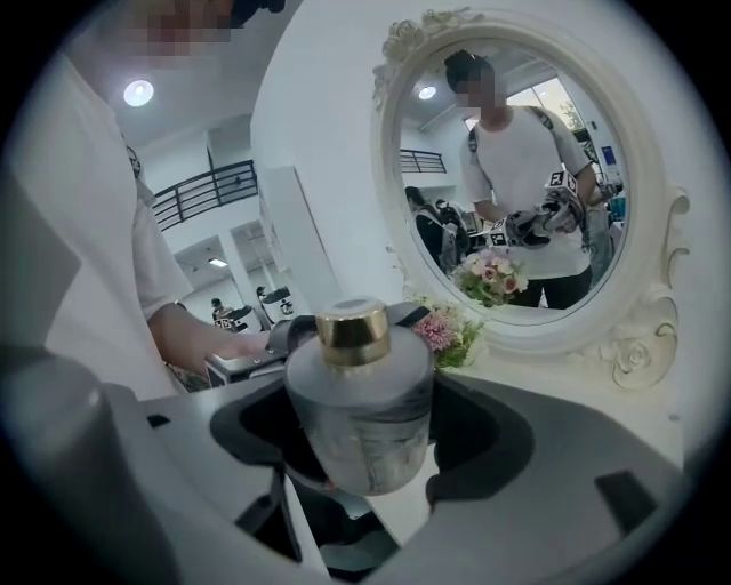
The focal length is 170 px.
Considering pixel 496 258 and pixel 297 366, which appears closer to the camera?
pixel 297 366

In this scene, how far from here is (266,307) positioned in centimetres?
214.0

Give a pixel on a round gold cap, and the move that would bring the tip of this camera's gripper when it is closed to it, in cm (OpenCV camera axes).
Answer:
(352,330), offset (0.3, -3.9, -4.6)

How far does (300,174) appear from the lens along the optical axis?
902 mm

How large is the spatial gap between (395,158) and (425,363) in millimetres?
451

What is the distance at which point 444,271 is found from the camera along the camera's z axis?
42.9cm

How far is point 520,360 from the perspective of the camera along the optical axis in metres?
0.268

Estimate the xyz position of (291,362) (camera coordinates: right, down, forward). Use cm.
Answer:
(-3.4, 3.3, 7.3)

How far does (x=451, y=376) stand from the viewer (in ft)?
0.223

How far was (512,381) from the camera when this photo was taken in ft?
0.862

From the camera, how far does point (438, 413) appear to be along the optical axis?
6.8 centimetres

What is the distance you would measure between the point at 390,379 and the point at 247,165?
413.1 centimetres

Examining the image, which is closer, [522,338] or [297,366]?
[297,366]

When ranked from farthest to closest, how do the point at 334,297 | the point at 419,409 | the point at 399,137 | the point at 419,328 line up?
1. the point at 334,297
2. the point at 399,137
3. the point at 419,328
4. the point at 419,409

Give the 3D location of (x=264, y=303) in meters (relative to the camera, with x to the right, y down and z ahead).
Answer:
(-1.364, 0.168, 2.151)

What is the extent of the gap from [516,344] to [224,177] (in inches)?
167.44

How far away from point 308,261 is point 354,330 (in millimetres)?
1054

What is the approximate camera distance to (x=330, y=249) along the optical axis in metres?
0.990
